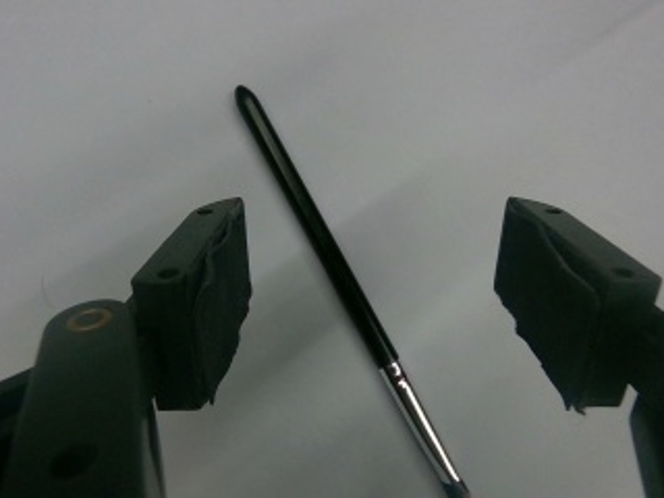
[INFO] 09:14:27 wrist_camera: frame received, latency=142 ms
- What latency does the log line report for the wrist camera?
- The reported latency is 142 ms.
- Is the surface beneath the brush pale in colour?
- Yes, the surface beneath the brush is pale.
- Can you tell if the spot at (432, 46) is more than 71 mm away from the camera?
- yes
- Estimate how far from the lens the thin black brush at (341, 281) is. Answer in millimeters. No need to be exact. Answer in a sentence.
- From the lens, the thin black brush at (341, 281) is about 147 mm away.
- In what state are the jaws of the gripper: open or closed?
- Open
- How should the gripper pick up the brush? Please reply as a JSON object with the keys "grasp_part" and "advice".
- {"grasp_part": "handle", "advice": "Align the jaws across the handle and close them gently, keeping clear of the bristles."}
